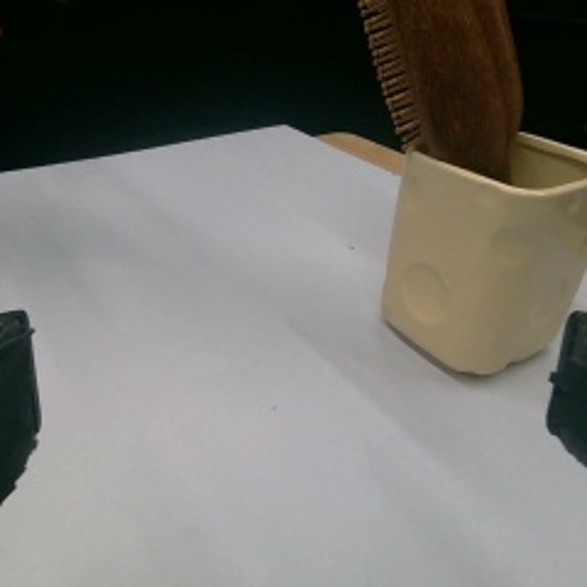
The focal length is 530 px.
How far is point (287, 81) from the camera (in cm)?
109.6
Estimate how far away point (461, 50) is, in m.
0.24
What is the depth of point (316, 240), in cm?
42.0
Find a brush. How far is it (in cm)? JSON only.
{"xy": [443, 52], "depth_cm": 23.9}
